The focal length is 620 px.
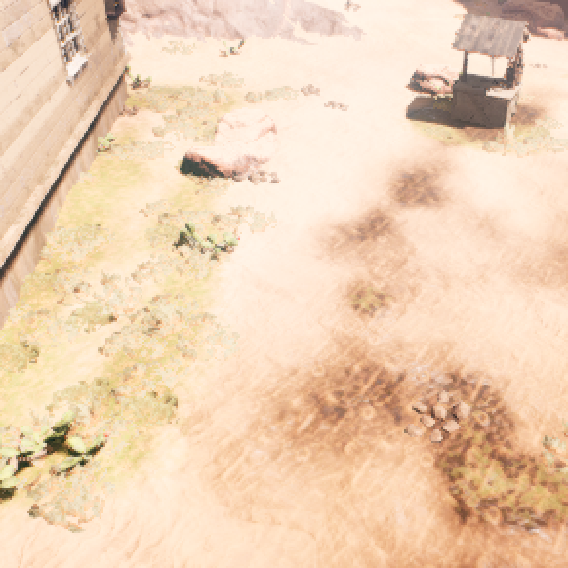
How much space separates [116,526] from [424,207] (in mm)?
7892

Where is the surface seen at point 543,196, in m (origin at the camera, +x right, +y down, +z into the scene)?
(5.28, -1.79, 12.03)

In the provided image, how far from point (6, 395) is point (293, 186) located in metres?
6.59

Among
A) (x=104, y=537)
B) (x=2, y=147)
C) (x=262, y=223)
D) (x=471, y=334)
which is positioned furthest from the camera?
(x=262, y=223)

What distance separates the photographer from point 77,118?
12.7 metres

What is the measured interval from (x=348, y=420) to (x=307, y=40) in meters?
16.8

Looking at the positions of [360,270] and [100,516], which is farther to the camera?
[360,270]

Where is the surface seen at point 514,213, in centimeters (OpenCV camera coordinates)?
(446, -136, 1151)

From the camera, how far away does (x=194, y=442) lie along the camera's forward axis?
7344 millimetres

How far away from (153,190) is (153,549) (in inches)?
311

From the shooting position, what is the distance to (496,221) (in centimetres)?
1130

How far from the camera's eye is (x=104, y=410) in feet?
25.9

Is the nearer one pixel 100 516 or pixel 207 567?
pixel 207 567

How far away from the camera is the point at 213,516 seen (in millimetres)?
6505

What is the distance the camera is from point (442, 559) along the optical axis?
5783 mm

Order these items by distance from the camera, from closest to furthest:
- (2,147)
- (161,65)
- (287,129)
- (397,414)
(397,414) < (2,147) < (287,129) < (161,65)

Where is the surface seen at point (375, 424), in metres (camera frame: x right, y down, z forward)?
(1.13, 1.69, 7.33)

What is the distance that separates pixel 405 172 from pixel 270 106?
16.0 ft

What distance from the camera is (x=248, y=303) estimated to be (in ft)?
31.3

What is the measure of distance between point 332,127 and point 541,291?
25.0 feet

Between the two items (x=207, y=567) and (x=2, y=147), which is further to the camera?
(x=2, y=147)

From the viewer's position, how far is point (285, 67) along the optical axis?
19.4 m

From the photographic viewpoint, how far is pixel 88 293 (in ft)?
32.3
